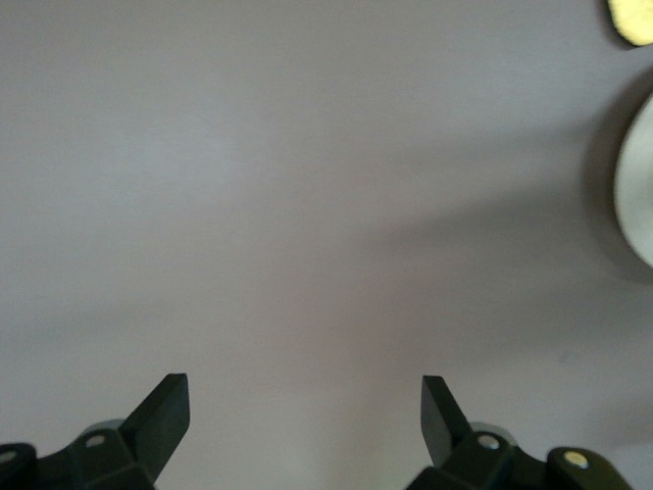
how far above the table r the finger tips The tips are 371 millimetres up.
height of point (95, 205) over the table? It's 0 millimetres up.
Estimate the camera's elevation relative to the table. It's 516 millimetres up.
